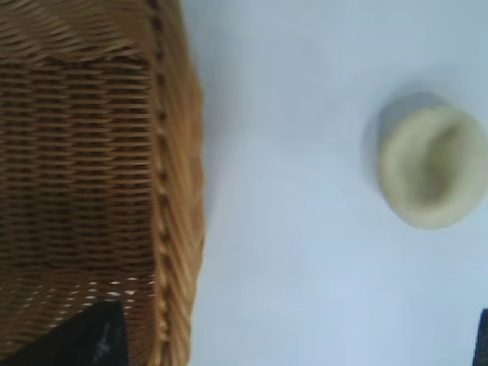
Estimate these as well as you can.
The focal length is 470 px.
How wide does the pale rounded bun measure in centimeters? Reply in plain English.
It measures about 5.9 cm.
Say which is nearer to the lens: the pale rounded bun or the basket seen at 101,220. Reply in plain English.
That would be the pale rounded bun.
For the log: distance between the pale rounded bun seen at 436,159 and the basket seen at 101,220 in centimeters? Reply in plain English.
Approximately 18.8 cm.
